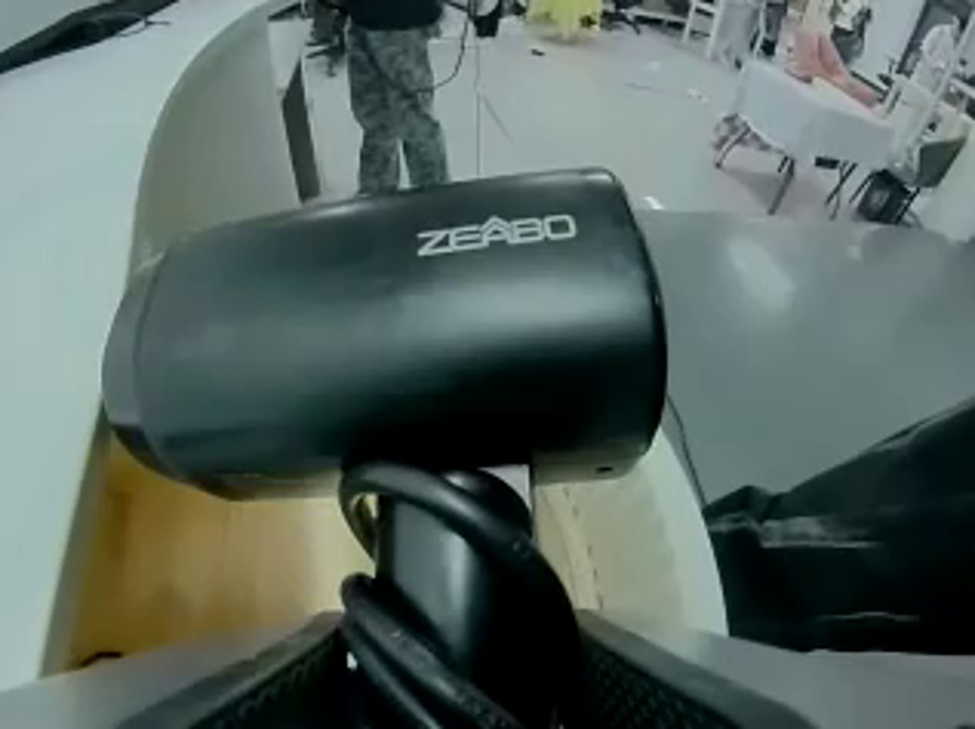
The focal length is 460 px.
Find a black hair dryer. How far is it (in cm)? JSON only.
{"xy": [382, 339], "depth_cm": 9.6}
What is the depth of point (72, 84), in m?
0.252
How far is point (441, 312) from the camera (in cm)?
9.5
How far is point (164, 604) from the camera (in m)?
0.265
